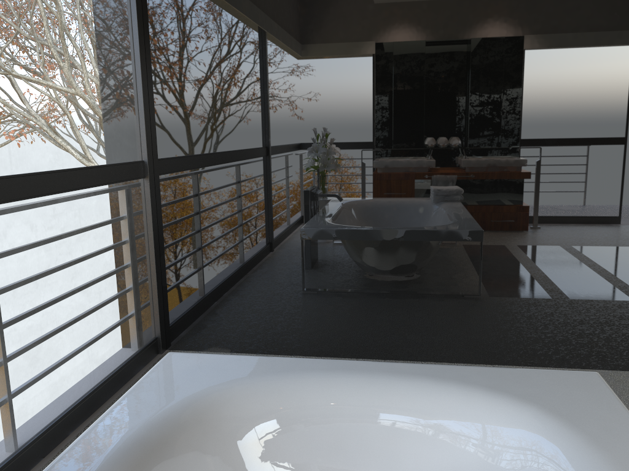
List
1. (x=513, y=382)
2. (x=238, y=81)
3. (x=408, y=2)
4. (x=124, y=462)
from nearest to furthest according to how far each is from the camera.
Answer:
(x=124, y=462), (x=513, y=382), (x=408, y=2), (x=238, y=81)

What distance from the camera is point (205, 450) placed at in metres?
1.41

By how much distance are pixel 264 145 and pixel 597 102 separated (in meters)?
1.61

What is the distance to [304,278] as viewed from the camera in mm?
2908

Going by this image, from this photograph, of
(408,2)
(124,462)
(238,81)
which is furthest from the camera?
(238,81)

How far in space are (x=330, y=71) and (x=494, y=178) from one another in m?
0.96

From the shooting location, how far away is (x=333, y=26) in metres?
2.66

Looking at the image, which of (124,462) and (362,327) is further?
(362,327)

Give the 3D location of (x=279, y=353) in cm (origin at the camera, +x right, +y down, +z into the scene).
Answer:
(-19, 68, 301)

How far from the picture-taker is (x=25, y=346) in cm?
454

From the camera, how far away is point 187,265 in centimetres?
300

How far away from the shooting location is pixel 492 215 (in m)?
2.70

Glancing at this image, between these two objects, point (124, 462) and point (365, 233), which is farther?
point (365, 233)

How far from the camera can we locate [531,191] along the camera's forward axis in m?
2.65

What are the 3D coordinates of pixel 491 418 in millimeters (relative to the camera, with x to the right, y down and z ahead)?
(458, 490, 1413)

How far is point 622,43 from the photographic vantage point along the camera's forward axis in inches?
97.3

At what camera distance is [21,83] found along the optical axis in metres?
3.52

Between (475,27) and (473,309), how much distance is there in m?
1.38

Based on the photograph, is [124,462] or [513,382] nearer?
[124,462]

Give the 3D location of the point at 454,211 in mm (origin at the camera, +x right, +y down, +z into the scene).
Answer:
(701, -94, 2722)

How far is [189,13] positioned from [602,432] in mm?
2527

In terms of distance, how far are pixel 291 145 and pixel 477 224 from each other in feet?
3.34

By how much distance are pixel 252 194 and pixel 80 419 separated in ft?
4.33
